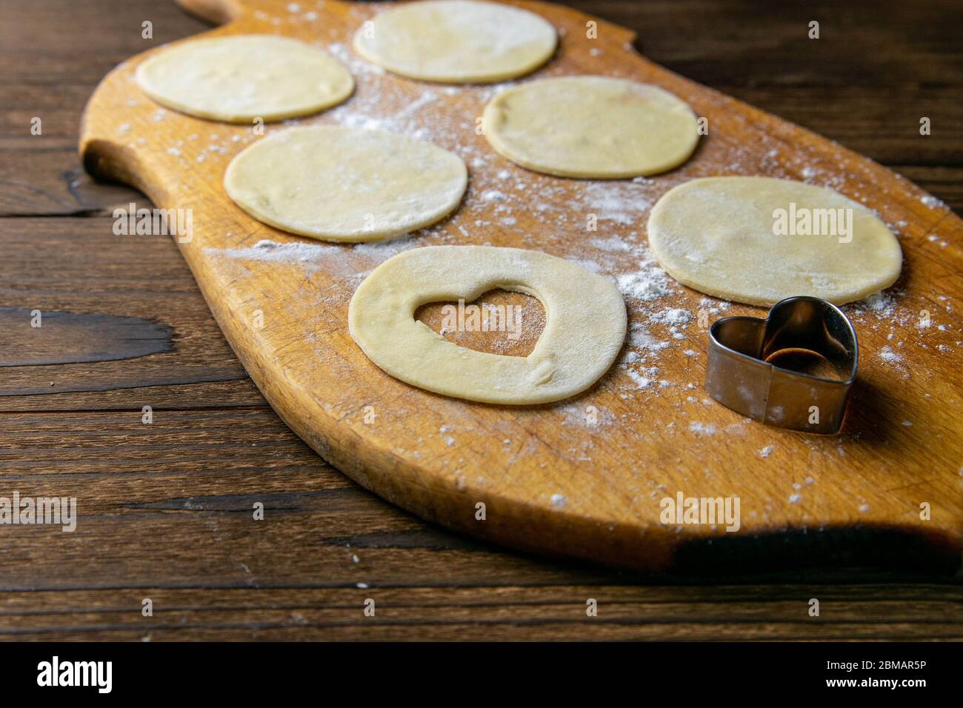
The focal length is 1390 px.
What width must the gripper clear to close on the metal heart-shaped cookie cutter?
roughly 4.5 cm
I'd like to know the distance between the metal heart-shaped cookie cutter at (779, 383) and the raw pale dough at (469, 278).
roughly 11.3 cm
how long is the raw pale dough at (469, 278) actually, not in the image
roughly 8.9 cm
